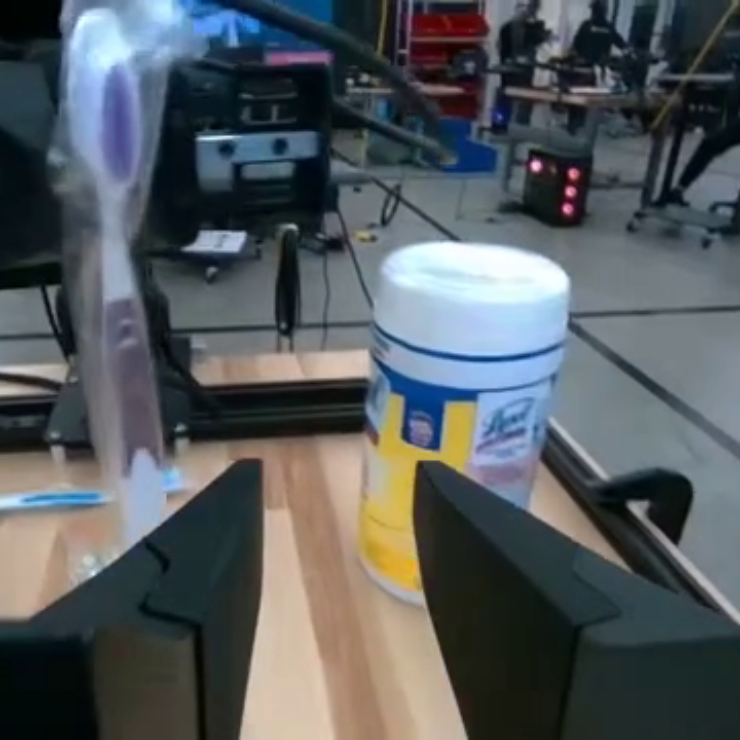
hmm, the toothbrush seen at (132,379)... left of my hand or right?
left
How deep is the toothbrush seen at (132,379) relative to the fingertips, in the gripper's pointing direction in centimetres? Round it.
roughly 7 cm
